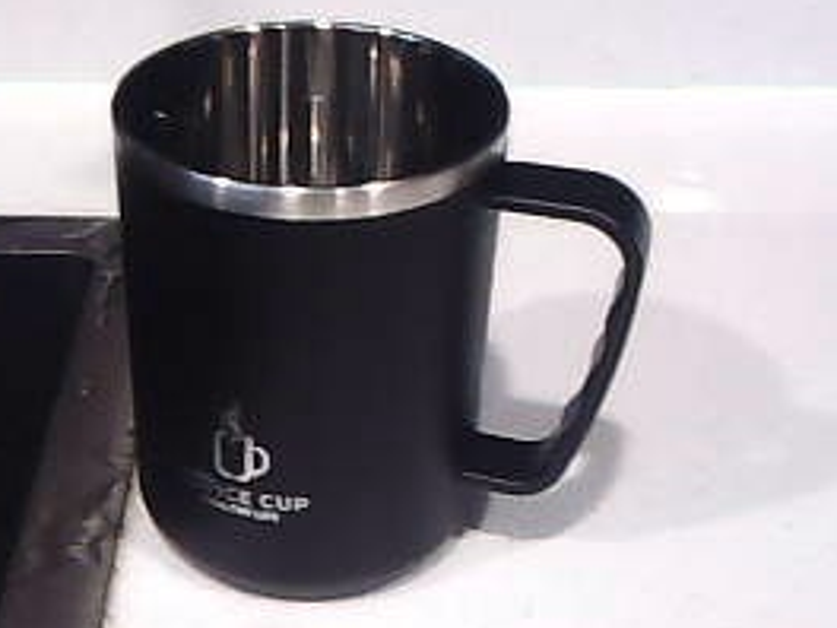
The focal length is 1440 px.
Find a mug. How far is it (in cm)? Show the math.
Pixel: (233, 122)
Opposite edges: (370, 26), (409, 567)
Span in pixels = sqrt((409 - 370)^2 + (567 - 26)^2) = 542 px
Actual span: about 12.6 cm
Distance = focal length * actual span / span in pixels = 1440 * 12.6 / 542 = 33.5 cm
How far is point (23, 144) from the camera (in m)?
0.532
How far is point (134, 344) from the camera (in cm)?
33.0
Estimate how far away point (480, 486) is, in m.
0.337
